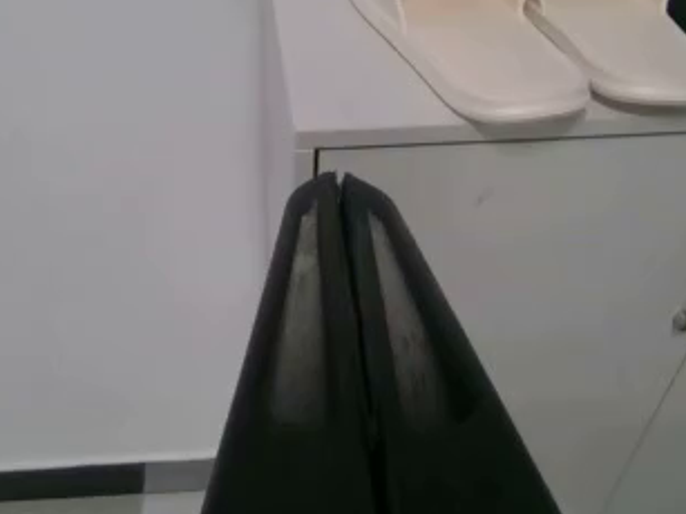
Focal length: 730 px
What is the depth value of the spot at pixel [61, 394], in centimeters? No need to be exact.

Roughly 78cm.

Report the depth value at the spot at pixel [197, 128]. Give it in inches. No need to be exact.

Roughly 23in.

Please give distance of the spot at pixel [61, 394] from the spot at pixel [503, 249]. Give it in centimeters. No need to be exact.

Roughly 58cm.

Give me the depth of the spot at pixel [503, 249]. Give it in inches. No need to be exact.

Roughly 15in.

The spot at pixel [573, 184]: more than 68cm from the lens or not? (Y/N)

N.

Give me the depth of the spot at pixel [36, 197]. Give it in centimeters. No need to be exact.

Roughly 61cm.

